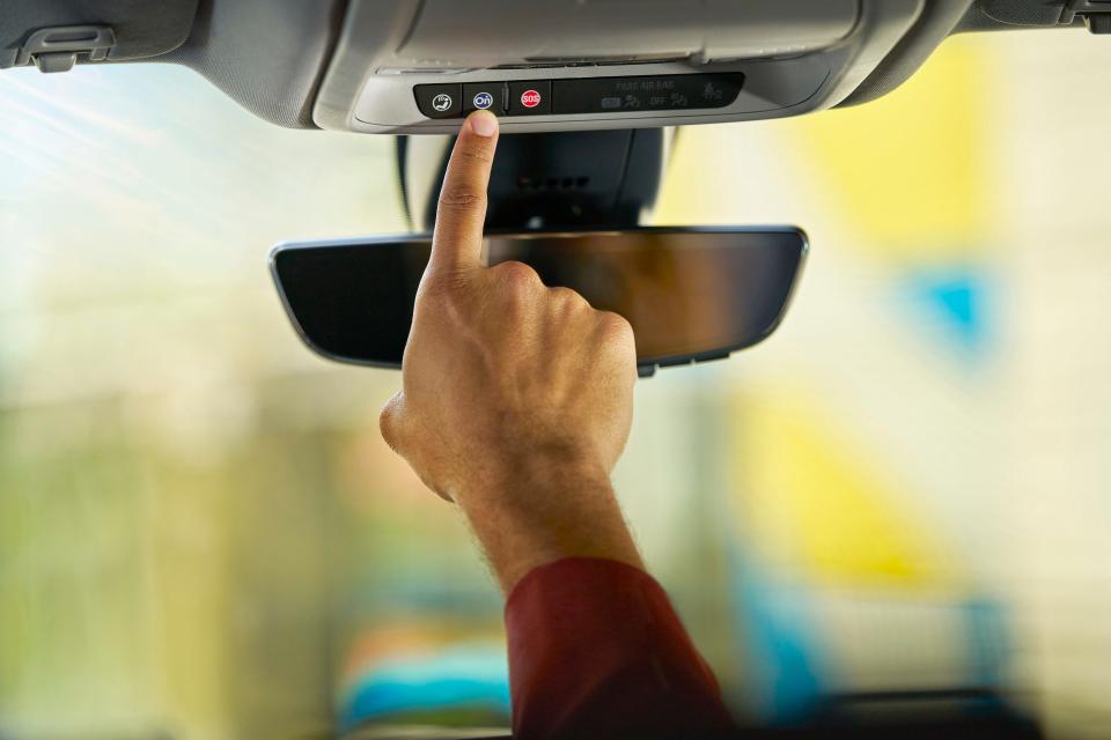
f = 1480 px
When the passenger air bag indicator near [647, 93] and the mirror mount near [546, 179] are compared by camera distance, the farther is the mirror mount.
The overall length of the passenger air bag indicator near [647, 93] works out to 8.0 centimetres.
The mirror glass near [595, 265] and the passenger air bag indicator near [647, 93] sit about 11.8 centimetres from each other.
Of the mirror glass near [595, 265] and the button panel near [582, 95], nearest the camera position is the button panel.
